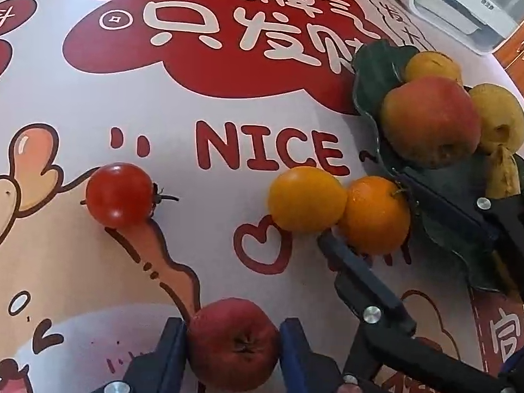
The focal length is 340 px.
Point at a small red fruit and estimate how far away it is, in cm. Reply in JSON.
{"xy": [234, 345], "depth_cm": 10.8}
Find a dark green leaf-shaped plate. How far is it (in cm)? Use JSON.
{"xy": [445, 196], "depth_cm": 12.5}
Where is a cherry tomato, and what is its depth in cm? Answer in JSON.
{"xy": [119, 196], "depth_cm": 12.4}
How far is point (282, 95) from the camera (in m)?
0.198
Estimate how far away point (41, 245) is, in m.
0.128
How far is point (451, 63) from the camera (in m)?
0.196
